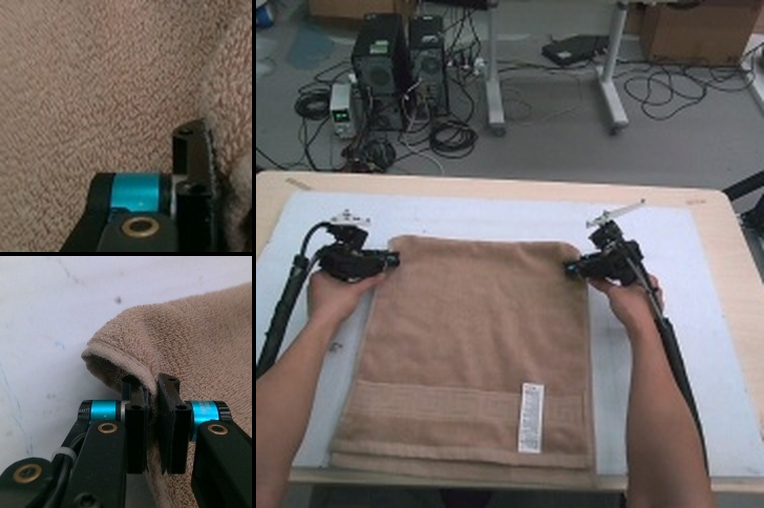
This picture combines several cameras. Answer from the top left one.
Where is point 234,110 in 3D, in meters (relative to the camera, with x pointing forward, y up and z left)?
(0.094, 0.003, -0.024)

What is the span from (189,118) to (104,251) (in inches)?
2.39

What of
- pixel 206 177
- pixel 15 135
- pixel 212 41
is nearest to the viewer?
pixel 206 177

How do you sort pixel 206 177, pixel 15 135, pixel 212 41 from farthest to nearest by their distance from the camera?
pixel 15 135, pixel 212 41, pixel 206 177

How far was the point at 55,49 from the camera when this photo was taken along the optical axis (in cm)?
15.5

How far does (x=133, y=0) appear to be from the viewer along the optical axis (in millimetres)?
146

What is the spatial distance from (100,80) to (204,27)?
1.43 inches

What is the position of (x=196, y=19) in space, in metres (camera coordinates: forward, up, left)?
(0.126, 0.031, -0.020)

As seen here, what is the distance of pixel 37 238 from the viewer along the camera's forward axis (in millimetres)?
115

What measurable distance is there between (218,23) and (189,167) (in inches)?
2.02

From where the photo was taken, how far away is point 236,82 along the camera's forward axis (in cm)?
9.7

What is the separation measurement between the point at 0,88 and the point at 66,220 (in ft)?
0.20

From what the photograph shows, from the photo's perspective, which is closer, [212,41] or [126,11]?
[212,41]

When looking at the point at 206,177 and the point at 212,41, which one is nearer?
the point at 206,177

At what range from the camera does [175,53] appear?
0.13 meters

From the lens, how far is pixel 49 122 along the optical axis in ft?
0.45

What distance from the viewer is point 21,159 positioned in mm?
134

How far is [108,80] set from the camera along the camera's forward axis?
13.8 cm

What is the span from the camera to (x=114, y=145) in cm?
12.5

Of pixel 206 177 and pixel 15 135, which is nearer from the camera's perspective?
pixel 206 177

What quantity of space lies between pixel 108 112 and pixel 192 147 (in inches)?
1.76

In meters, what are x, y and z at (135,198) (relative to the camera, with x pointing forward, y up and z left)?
(0.083, -0.014, -0.002)

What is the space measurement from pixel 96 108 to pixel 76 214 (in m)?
0.03
